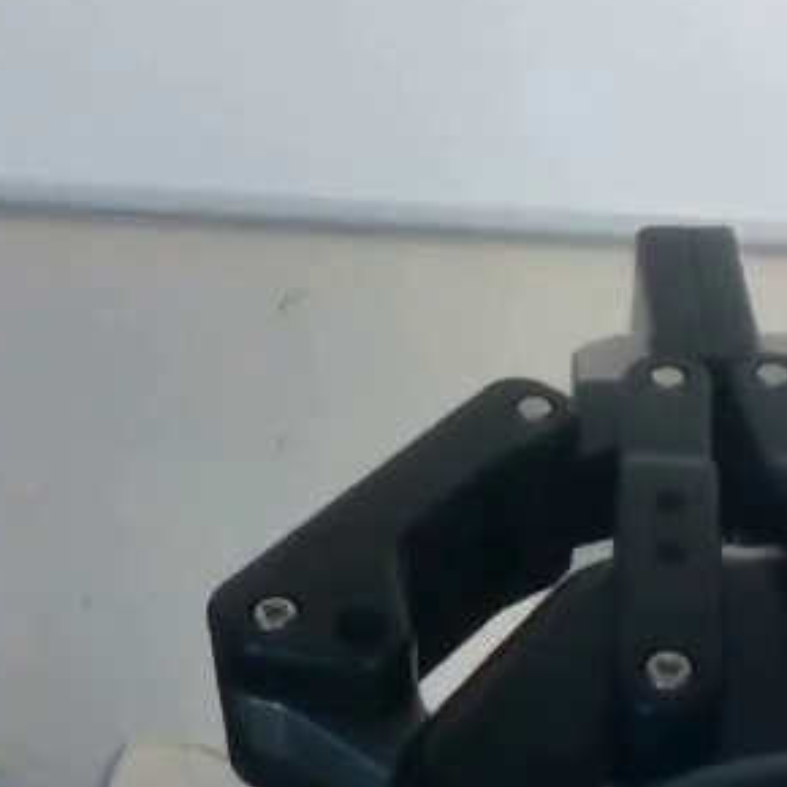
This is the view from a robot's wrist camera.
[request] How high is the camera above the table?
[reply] The lens's height over the table is 20.6 in.
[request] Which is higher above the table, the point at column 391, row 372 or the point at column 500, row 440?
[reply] The one that's higher is the point at column 500, row 440.
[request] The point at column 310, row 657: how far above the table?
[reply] Relative to the table, the height of the point at column 310, row 657 is 16.7 in.
